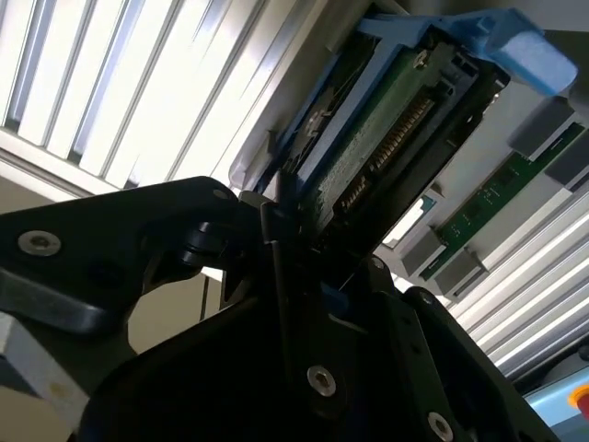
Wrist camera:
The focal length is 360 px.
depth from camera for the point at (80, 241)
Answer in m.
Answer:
Approx. 0.07 meters.
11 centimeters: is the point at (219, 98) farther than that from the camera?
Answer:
Yes.
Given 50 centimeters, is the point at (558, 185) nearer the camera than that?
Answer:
Yes.
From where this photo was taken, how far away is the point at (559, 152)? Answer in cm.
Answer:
Approx. 21 centimeters.
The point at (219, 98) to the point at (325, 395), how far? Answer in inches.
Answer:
Approx. 8 inches.
